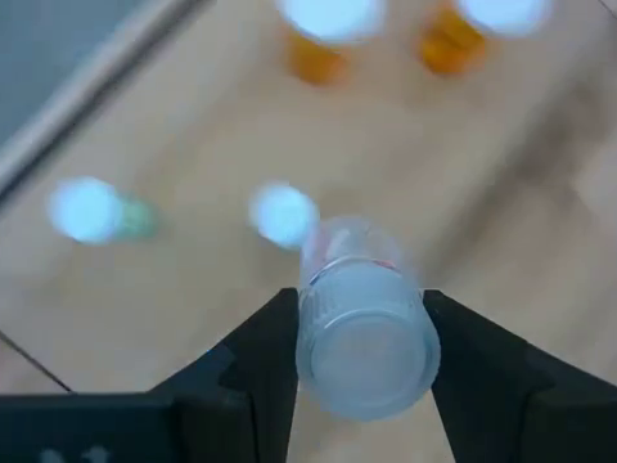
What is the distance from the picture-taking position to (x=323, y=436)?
29.8 centimetres

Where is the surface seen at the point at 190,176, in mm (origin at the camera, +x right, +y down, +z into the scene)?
(-68, -32, 246)

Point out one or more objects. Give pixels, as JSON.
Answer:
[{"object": "clear medicine bottle", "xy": [361, 322]}]

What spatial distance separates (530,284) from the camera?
311 millimetres

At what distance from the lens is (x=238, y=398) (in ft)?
0.185

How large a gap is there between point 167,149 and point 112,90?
0.046 meters

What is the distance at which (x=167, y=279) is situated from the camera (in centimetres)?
24.4

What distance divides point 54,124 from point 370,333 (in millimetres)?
252

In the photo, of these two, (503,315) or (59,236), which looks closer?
(59,236)

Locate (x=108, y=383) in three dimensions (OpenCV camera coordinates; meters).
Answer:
(-0.115, 0.087, 0.241)

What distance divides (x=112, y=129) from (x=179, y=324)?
0.389ft

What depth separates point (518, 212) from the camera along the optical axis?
12.21 inches

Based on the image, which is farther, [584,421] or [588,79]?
[588,79]

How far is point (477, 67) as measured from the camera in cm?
26.2

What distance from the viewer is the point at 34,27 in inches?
31.07

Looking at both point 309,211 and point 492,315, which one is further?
point 492,315

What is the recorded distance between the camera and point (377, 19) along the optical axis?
0.256 m

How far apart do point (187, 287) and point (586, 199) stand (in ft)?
0.989
